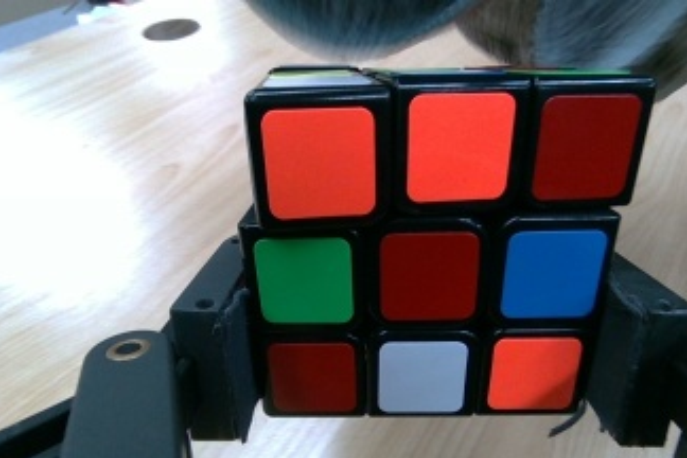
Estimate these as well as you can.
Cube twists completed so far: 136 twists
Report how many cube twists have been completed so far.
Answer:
136 twists
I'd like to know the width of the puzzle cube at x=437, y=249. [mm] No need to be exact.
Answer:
61 mm.
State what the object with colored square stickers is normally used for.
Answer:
It is a puzzle that people solve by twisting its layers until each face shows one color.
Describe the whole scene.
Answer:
A black-framed puzzle cube with orange, dark red, green, blue and white stickers sits between two black gripper fingers, with its top layer twisted slightly out of line. Behind it is a light wood-grain surface with a bright glare on the left and a dark round spot near the top left. Blurry, dark grey rounded shapes show at the top edge.
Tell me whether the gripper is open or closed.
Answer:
Open, around an object
